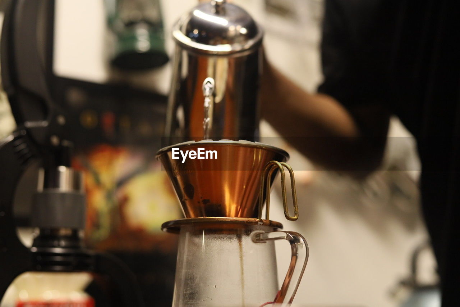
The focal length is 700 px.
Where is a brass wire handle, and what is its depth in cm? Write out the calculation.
Pixel: (268, 185)
Edges: (274, 160), (286, 218)
Size in pixels = sqrt((286 - 274)^2 + (218 - 160)^2) = 59 px
Actual size ≈ 5.2 cm
Distance from the camera = focal length * actual size / size in pixels = 700 * 5.2 / 59 = 61.7 cm
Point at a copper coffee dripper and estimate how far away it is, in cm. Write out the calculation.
Pixel: (227, 178)
Edges: (168, 174), (293, 182)
Size in pixels = sqrt((293 - 168)^2 + (182 - 174)^2) = 125 px
Actual size ≈ 11.1 cm
Distance from the camera = focal length * actual size / size in pixels = 700 * 11.1 / 125 = 62.2 cm
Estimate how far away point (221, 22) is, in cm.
75.1
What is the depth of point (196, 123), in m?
0.767
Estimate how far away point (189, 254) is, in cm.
62.1
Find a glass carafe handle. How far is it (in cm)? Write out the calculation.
Pixel: (293, 265)
Edges: (285, 231), (291, 303)
Size in pixels = sqrt((291 - 285)^2 + (303 - 231)^2) = 72 px
Actual size ≈ 6.1 cm
Distance from the camera = focal length * actual size / size in pixels = 700 * 6.1 / 72 = 59.3 cm
